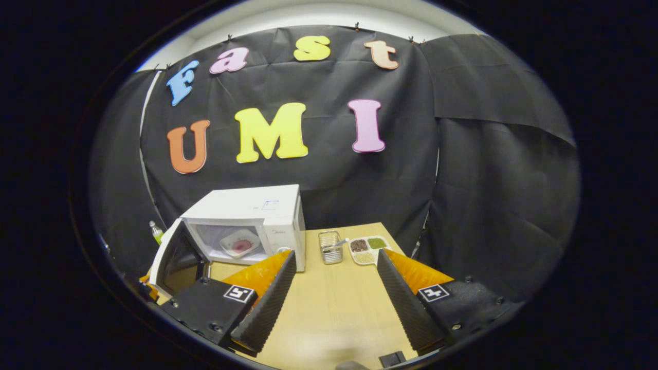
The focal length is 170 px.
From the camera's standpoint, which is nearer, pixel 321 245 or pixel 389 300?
pixel 389 300

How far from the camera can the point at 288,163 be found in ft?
2.539

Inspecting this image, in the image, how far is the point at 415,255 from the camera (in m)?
1.072

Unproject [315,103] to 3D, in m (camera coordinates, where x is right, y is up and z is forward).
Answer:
(-0.075, 0.475, 0.699)

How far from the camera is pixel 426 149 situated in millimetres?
809

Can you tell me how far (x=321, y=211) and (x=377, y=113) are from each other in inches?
25.76

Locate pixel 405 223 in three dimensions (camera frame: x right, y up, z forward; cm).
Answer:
(47.7, -25.0, 95.9)

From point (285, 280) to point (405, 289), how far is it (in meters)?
0.086

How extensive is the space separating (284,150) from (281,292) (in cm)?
75.4

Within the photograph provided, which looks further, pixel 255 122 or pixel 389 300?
pixel 255 122

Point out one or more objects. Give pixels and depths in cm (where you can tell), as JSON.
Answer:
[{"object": "door", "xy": [172, 254]}, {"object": "spoon", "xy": [335, 244], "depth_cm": 58.4}, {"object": "microwave", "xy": [252, 208], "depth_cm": 48.6}]

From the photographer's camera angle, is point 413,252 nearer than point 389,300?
No

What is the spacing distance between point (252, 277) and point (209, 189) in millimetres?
857

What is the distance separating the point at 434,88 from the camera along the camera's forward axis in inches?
26.32

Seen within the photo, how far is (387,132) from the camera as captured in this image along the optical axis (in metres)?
0.769

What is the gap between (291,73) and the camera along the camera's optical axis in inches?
24.47

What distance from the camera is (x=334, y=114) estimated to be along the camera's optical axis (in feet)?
2.381

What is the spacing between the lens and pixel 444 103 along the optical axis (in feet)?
2.095
